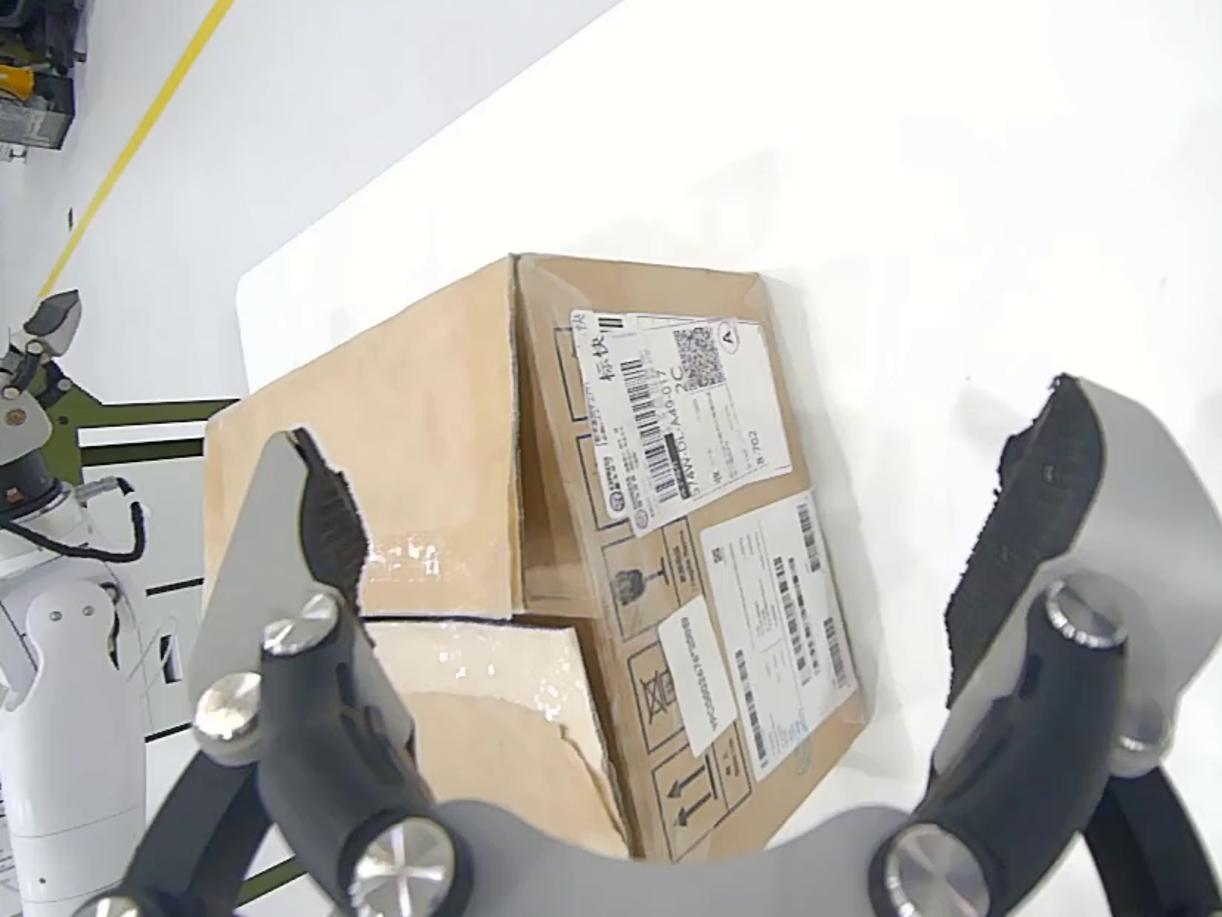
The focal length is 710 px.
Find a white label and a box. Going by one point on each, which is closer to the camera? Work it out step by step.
White label: at (771, 576), depth ≈ 29.9 cm
Box: at (554, 440), depth ≈ 23.2 cm
Compare the depths: 23.2 < 29.9
Answer: box
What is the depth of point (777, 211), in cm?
35.7
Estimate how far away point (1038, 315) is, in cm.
28.6
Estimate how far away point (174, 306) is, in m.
2.70
